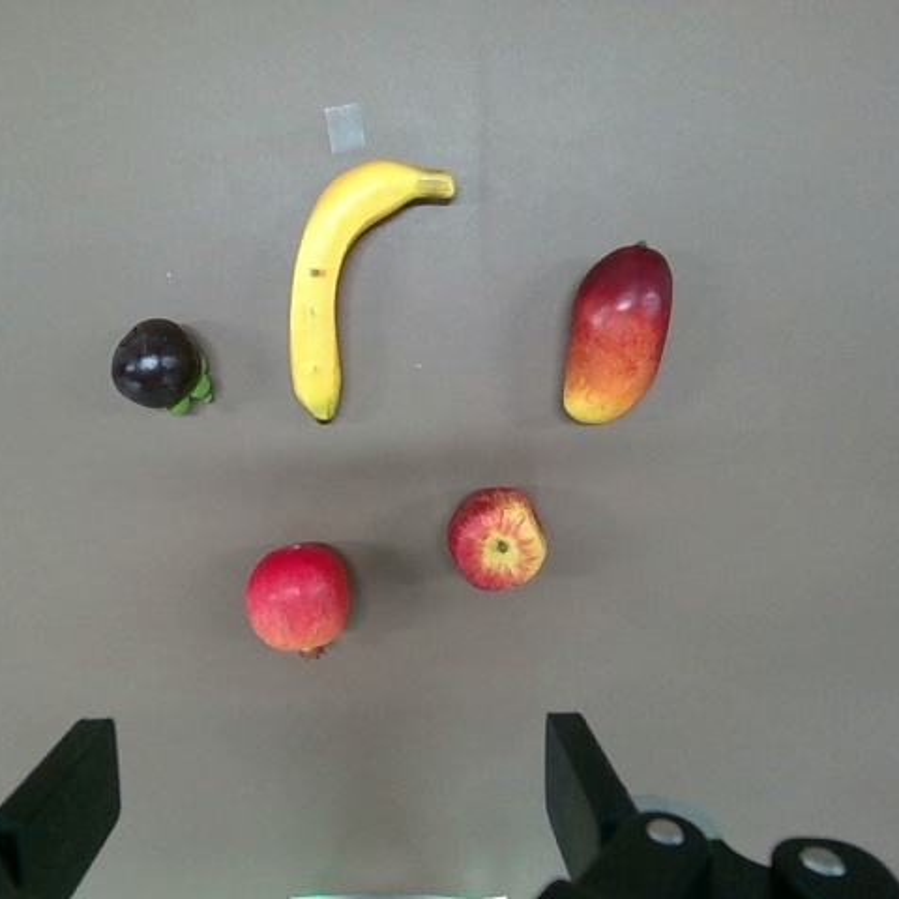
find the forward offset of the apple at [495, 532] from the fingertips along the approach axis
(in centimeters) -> 33.2 cm from the fingertips.
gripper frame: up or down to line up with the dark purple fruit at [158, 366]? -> Move the gripper up.
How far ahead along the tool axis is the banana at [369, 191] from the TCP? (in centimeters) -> 33.1 cm.
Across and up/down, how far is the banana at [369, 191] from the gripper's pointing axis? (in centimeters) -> Move 0.2 cm to the right and 20.9 cm up.
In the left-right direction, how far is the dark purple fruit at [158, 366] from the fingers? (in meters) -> 0.142 m to the left or so.
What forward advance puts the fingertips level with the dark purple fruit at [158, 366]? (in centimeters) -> Roughly 33.6 cm ahead of the tips.
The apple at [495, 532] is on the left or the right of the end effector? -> right
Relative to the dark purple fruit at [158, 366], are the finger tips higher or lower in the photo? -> In the photo, the finger tips appear lower than the dark purple fruit at [158, 366].
